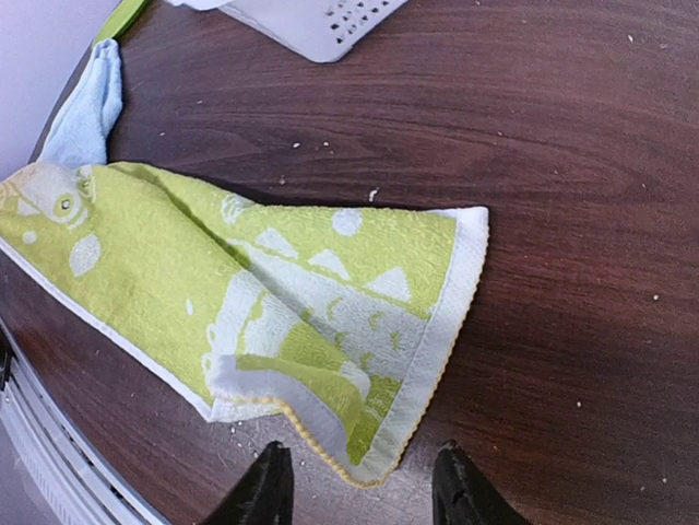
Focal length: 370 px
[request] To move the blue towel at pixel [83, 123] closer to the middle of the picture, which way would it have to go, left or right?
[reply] Right
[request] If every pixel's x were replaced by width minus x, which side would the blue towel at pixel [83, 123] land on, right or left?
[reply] Right
